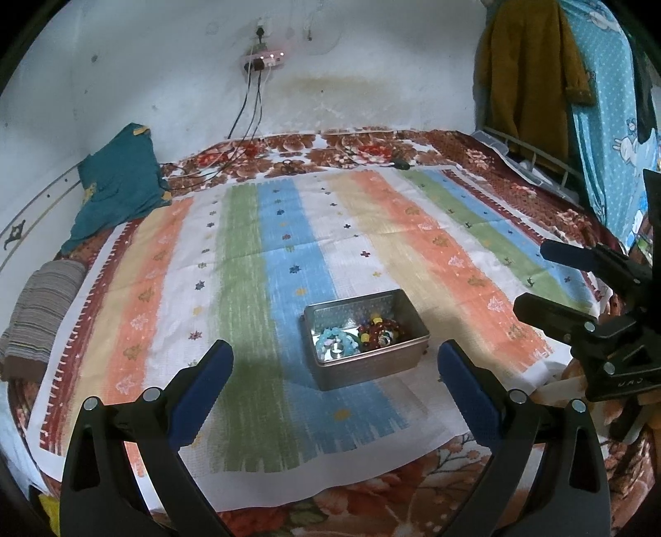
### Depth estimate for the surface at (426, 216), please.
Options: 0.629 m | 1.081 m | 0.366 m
0.629 m

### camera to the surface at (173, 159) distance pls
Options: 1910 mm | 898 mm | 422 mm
898 mm

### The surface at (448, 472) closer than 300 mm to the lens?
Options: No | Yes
Yes

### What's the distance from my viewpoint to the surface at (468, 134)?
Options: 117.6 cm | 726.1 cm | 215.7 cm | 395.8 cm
117.6 cm

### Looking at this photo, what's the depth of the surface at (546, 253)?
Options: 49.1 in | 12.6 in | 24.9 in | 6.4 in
6.4 in

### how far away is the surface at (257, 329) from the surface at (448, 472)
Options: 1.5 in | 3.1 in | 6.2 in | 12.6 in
12.6 in

